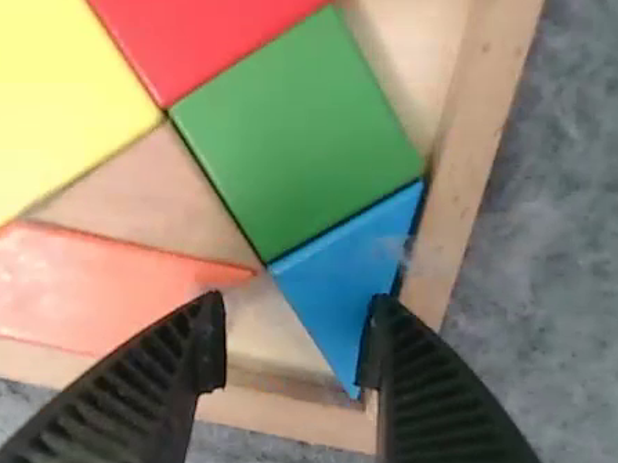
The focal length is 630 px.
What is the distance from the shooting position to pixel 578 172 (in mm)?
133

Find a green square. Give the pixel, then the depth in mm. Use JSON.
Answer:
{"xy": [296, 133], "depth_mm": 126}

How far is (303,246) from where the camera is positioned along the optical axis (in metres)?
0.135

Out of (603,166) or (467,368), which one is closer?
(467,368)

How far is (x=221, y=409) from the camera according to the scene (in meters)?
0.144

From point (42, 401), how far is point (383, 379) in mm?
87

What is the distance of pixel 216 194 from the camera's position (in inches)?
5.25

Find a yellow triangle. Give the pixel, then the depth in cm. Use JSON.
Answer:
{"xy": [0, 91], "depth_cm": 12.2}

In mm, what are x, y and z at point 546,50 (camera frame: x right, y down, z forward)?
(46, -35, 126)

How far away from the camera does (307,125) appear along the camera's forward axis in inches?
4.96

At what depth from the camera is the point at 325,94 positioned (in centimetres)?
12.5

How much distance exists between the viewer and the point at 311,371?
0.479ft

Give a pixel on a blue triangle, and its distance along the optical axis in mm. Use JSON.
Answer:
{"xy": [344, 285], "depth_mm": 136}

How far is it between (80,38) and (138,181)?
31 mm

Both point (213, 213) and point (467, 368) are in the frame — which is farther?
point (213, 213)

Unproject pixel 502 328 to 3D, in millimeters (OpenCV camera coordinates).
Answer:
(42, 21, 143)

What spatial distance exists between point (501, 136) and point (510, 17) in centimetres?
2.2

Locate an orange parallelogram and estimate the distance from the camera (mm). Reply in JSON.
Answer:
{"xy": [69, 285], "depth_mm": 136}

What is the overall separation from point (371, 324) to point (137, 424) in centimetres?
5.0

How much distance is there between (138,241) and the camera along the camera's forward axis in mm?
136
